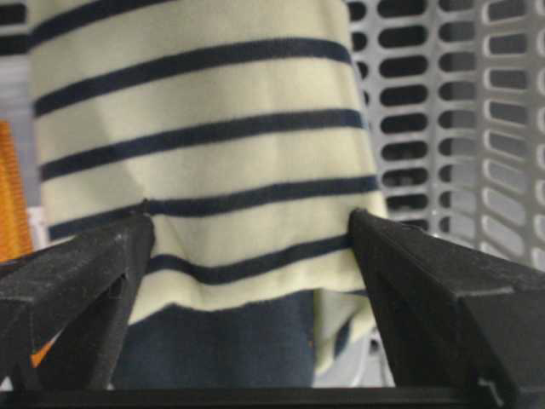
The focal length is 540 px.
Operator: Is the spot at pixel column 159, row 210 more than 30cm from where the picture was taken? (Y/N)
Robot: N
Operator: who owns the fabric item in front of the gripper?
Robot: Can't tell who owns it from a photo.
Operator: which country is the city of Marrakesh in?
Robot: Marrakesh is in Morocco.
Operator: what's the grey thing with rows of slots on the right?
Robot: It looks like the perforated side of a plastic basket.
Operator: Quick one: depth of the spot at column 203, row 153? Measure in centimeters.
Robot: I'd say 14.5cm.
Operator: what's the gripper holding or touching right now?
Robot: a striped piece of fabric
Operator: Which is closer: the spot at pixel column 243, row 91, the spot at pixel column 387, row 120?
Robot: The spot at pixel column 243, row 91, it seems.
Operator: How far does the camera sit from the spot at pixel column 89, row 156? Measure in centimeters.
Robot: That's 15.3cm.
